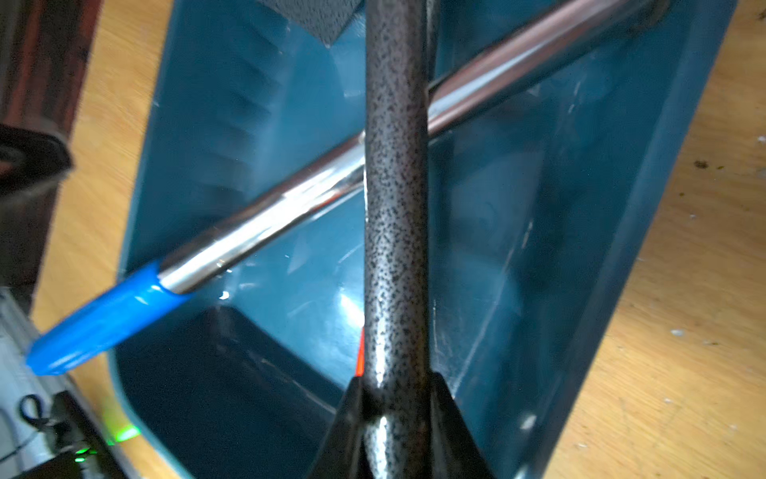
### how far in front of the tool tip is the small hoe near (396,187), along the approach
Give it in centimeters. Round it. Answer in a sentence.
The forward distance from the fingertips along the gripper's pointing direction to the small hoe near (396,187) is 2cm.

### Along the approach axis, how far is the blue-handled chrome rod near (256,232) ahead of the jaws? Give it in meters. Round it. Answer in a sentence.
In the gripper's forward direction, the gap from the tips to the blue-handled chrome rod near (256,232) measures 0.05m.

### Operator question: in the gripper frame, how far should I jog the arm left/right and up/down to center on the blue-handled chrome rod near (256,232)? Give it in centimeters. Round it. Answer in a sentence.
The sideways and vertical offset from the gripper's axis to the blue-handled chrome rod near (256,232) is 6cm to the left and 3cm up.

